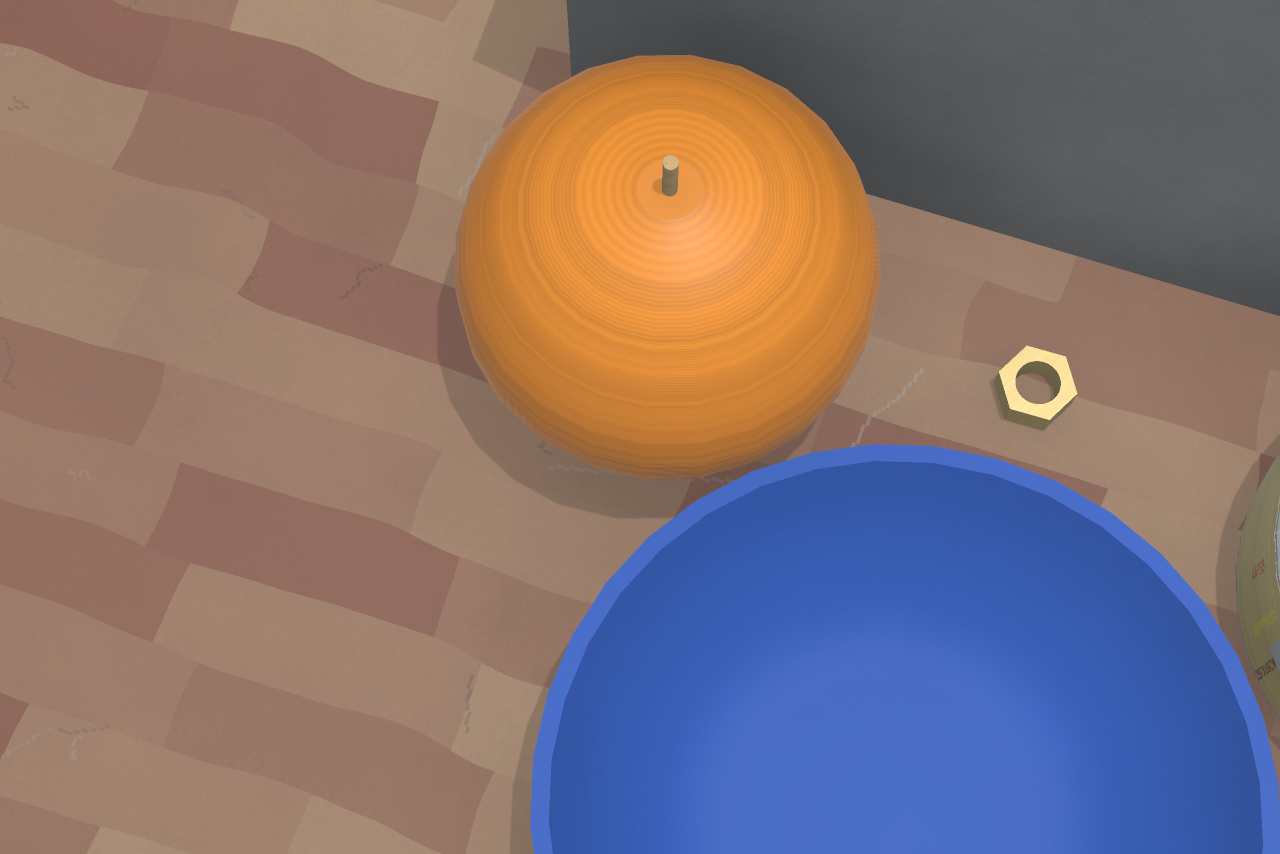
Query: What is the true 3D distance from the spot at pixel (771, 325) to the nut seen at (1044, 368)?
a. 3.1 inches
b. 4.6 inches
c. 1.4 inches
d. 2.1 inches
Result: a
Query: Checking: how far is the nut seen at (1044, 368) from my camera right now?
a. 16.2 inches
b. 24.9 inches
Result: a
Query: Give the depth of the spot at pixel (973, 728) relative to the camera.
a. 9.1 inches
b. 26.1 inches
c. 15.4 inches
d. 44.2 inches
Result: c
